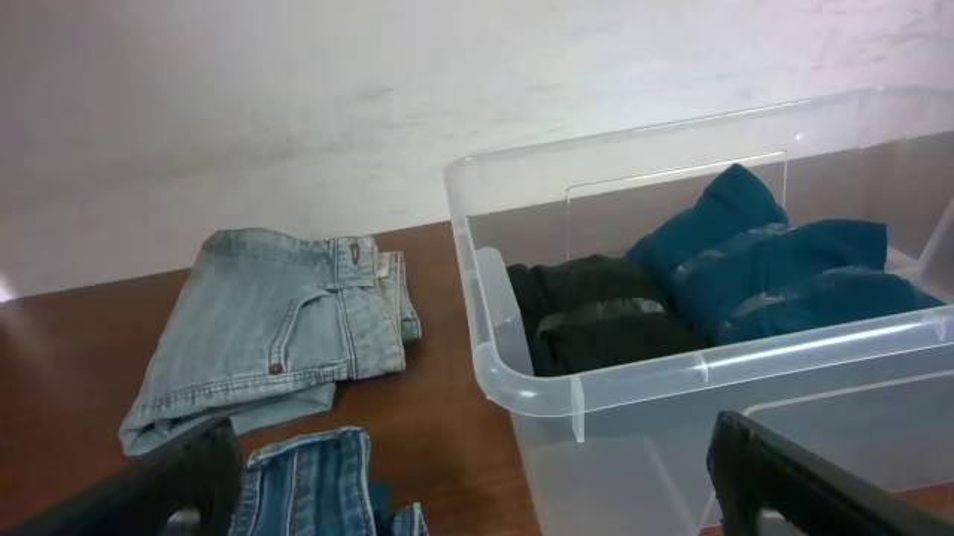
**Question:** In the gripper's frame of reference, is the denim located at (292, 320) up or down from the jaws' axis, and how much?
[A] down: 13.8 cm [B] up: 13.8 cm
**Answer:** [A]

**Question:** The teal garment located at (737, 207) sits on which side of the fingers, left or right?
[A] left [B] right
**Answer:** [B]

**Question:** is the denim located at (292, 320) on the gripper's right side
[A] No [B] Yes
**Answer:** [A]

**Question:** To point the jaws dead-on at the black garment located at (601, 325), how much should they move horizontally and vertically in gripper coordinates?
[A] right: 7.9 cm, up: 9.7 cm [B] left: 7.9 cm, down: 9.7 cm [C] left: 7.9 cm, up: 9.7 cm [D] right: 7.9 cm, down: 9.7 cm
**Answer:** [D]

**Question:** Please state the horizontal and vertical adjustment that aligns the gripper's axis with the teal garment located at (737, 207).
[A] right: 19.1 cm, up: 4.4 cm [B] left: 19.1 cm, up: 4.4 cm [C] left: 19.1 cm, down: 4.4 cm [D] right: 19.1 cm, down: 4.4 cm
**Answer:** [D]

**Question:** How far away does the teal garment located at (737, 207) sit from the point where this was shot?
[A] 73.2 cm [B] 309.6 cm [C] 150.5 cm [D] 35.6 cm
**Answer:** [D]

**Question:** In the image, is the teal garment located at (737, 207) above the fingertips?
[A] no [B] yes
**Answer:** [B]

